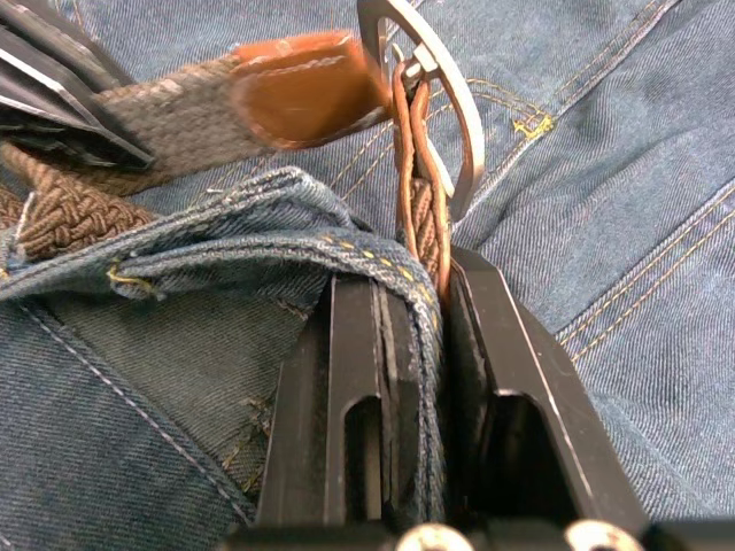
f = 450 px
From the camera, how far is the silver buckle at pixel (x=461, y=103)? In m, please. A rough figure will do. ~0.09 m
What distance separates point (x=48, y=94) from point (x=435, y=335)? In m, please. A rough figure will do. ~0.10 m
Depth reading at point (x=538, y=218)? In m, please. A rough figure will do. ~0.15 m
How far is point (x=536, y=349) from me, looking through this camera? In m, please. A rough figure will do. ~0.06 m
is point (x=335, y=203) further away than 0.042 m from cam yes
